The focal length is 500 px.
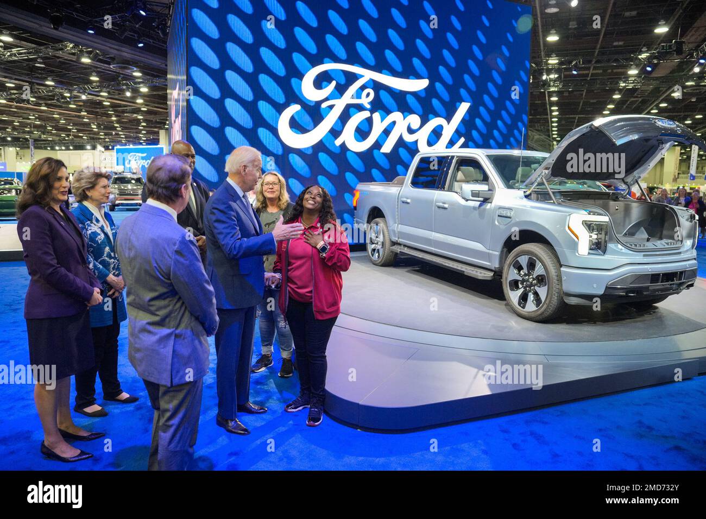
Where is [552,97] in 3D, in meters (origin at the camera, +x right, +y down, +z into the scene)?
(10.31, -8.35, 25.84)

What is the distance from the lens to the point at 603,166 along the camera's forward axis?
5.58m

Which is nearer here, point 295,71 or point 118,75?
point 295,71

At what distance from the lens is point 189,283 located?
85.4 inches

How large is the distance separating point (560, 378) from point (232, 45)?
22.8 feet

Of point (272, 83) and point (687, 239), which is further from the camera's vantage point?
point (272, 83)

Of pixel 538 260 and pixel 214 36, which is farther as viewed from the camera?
pixel 214 36

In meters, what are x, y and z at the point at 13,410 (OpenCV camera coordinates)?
(-2.33, 1.03, 3.43)

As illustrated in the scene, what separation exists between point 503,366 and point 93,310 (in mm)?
2990

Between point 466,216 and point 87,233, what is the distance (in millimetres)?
4128

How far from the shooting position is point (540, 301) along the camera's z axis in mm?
5043

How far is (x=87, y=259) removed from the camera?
10.6 feet

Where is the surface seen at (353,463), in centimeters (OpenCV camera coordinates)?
(0, 115, 282)

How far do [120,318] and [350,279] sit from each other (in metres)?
3.79

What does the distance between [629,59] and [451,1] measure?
35.6 feet

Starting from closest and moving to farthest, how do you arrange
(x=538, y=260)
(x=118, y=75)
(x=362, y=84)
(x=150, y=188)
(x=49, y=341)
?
(x=150, y=188) → (x=49, y=341) → (x=538, y=260) → (x=362, y=84) → (x=118, y=75)

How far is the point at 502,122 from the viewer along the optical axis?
11.5m

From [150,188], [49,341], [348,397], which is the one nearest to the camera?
[150,188]

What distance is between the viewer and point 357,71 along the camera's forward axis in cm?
932

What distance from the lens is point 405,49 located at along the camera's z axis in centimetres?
989

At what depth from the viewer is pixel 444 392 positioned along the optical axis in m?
3.37

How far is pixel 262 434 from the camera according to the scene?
10.4ft

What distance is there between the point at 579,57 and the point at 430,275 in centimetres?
1600
